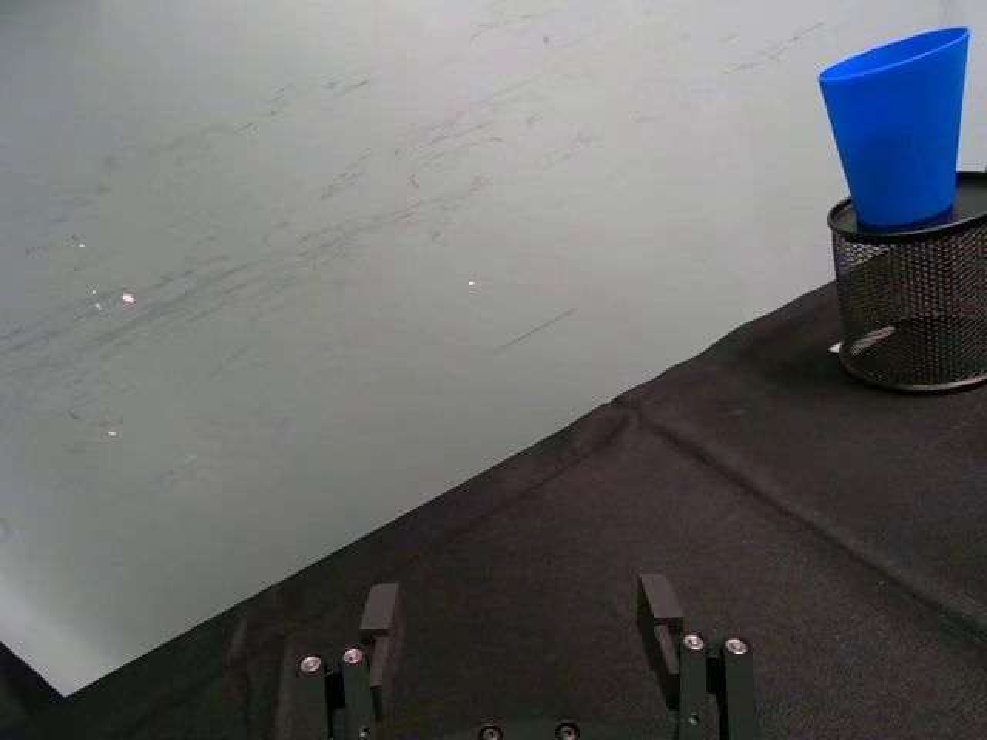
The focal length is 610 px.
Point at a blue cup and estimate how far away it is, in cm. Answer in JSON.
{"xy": [892, 99], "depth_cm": 28.3}
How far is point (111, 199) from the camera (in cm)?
55.9
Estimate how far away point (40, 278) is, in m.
0.558
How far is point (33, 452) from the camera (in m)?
0.599
